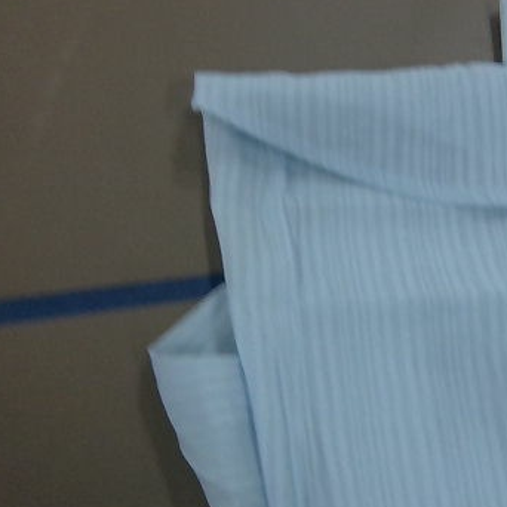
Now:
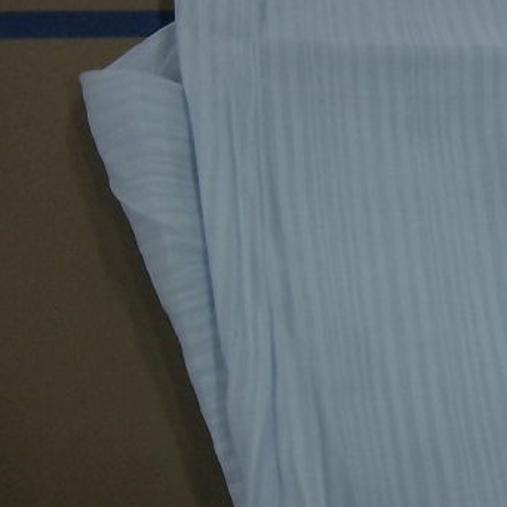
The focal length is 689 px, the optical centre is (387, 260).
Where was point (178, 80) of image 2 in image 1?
[235, 353]
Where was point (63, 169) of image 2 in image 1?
[138, 435]
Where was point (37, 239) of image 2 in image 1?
[120, 503]
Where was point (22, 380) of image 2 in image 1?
out of view
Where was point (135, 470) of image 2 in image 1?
out of view
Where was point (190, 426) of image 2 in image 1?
out of view
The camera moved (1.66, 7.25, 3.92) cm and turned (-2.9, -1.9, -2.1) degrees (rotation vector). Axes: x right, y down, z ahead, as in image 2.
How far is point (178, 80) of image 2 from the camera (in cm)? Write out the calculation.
Match in image 1: (235, 353)
Lens distortion: small
Corrected for the turn = (235, 353) rotated by (2.9, 1.9, 2.1) degrees = (257, 312)
Parallax in y = 312 - 80 = 232 px
Pixels from centre = 312 - 260 = 52 px
Depth = (focal length × move down - pixels from centre × move ahead) / parallax = (689 × 7.25 - 52 × 3.92) / 232 = (4995.25 - 203.84) / 232 = 4791.41 / 232 = 20.7 cm
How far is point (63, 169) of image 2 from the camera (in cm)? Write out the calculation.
Match in image 1: (138, 435)
Lens distortion: small
Corrected for the turn = (138, 435) rotated by (2.9, 1.9, 2.1) degrees = (161, 388)
Parallax in y = 388 - 169 = 219 px
Pixels from centre = 388 - 260 = 128 px
Depth = (focal length × move down - pixels from centre × move ahead) / parallax = (689 × 7.25 - 128 × 3.92) / 219 = (4995.25 - 501.76) / 219 = 4493.49 / 219 = 20.5 cm
